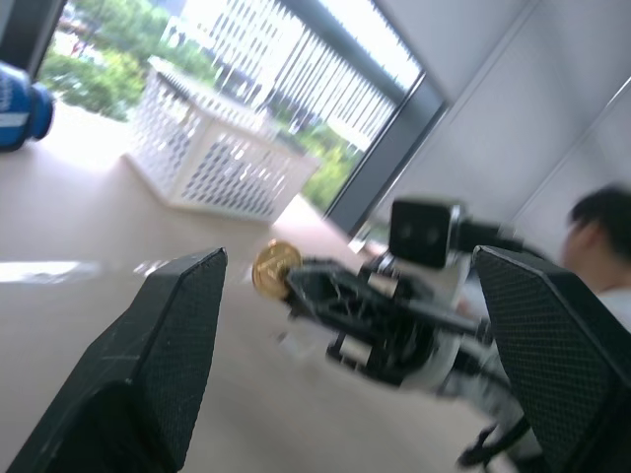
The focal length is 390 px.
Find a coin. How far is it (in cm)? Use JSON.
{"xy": [275, 268], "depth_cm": 19.4}
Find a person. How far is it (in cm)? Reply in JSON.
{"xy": [602, 237], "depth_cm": 87.9}
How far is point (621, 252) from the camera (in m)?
0.866
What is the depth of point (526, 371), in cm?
7.7
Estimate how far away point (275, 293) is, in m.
0.194
